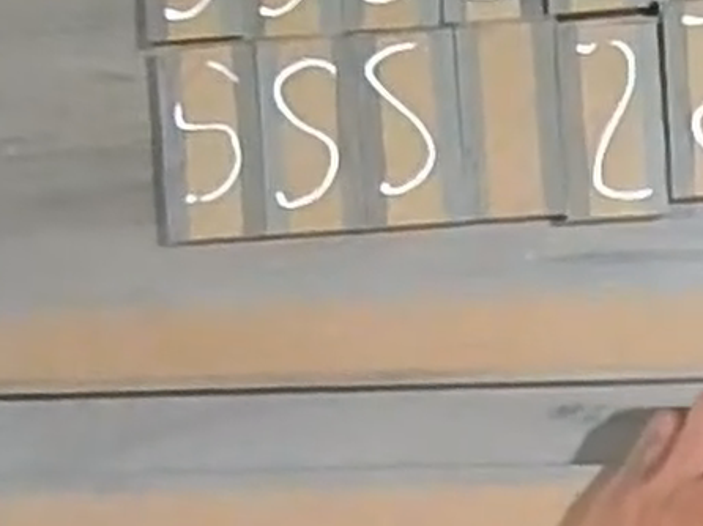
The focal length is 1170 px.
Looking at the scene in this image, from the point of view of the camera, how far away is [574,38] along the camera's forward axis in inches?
18.66

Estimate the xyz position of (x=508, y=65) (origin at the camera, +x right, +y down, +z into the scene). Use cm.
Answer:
(6.3, -7.9, 47.2)

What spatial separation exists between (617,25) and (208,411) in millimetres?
228

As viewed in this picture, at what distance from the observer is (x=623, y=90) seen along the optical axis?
18.44 inches

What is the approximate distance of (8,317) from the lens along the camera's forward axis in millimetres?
471

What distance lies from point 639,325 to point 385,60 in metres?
0.147

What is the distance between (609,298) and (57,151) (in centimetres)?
23.3

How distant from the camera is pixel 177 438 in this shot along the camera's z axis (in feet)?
1.585

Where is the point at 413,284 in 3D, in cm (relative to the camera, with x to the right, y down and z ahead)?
(2.5, 0.9, 47.1)

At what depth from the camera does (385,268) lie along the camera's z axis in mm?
472

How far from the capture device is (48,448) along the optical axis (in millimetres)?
483

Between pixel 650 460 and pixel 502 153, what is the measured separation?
13.4 centimetres

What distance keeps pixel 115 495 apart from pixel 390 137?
18.3 centimetres

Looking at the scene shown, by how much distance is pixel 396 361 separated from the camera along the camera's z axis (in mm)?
471

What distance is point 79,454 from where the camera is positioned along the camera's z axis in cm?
48.1

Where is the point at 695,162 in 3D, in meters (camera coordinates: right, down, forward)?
(0.137, -0.040, 0.464)

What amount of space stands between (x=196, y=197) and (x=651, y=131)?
18.5cm

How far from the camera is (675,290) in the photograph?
0.461 m
